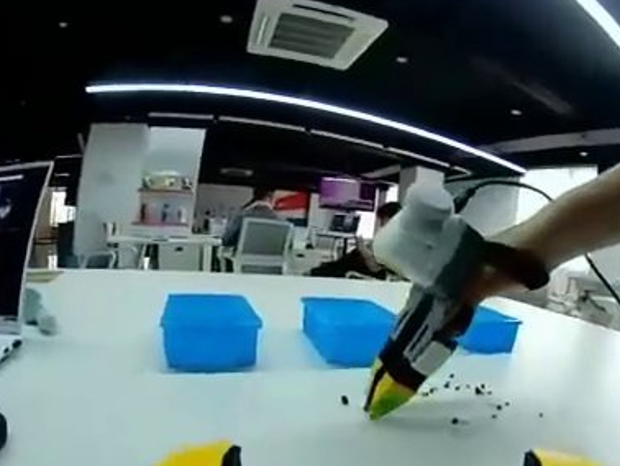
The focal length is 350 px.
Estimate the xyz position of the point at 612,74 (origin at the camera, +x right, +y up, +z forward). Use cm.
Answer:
(233.8, 149.3, 181.3)

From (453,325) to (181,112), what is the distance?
16.976 ft

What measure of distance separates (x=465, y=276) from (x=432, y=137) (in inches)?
171.36

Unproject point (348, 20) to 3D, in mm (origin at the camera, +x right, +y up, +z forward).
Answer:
(195, 1532, 2129)

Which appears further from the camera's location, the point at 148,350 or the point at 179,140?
the point at 179,140

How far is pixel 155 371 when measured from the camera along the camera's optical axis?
33.4cm

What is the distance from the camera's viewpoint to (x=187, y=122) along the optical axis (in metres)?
4.775

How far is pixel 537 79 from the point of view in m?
2.395

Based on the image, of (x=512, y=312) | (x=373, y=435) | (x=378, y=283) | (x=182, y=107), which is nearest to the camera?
(x=373, y=435)

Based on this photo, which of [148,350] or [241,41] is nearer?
[148,350]

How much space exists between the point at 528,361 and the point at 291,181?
15.911 feet

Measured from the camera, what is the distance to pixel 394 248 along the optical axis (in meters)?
0.249

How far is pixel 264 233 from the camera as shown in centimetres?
284.7

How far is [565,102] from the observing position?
2.570m

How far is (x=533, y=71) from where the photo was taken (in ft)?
7.539

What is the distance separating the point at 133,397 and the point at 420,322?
281mm

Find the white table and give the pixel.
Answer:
(69, 363)

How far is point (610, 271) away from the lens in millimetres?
3186
